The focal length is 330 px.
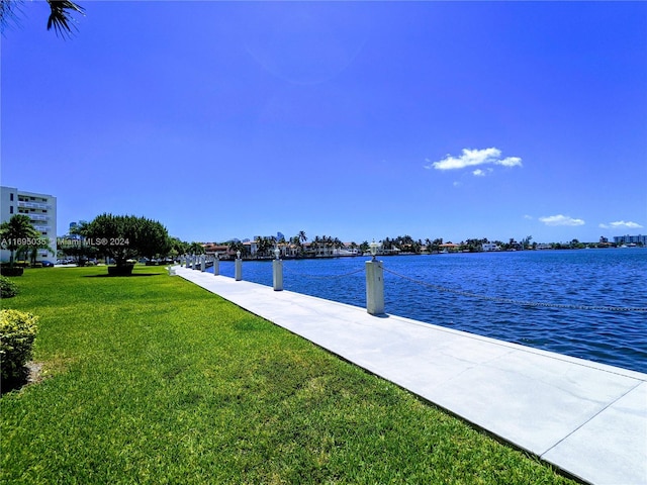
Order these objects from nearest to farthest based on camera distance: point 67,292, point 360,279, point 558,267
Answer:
1. point 67,292
2. point 360,279
3. point 558,267

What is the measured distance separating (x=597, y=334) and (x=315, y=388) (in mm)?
7709

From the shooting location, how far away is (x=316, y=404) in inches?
137

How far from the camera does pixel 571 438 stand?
9.06 feet

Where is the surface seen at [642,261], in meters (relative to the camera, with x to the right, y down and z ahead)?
(45.41, 2.66, 46.81)

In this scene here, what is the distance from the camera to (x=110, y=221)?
105 ft

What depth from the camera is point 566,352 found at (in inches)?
259

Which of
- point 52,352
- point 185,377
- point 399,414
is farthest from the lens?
point 52,352

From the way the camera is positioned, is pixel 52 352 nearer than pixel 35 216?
Yes

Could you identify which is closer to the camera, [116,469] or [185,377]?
[116,469]

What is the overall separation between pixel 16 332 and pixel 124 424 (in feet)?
7.97

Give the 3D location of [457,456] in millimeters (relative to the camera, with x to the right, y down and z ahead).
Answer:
(1069, 1707, 2625)

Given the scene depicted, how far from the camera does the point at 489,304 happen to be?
39.7ft

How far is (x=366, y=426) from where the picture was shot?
3.07 meters

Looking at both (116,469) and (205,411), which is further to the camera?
(205,411)

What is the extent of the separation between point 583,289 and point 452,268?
25135 millimetres

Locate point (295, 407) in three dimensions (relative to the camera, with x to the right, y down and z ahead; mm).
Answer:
(-290, 1722, 3426)

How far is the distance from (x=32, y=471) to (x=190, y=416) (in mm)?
1196

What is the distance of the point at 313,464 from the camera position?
8.40 feet

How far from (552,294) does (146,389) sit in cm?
1658

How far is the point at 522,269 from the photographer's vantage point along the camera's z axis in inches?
1353

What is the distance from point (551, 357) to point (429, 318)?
5353mm

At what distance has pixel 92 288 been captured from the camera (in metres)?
17.3
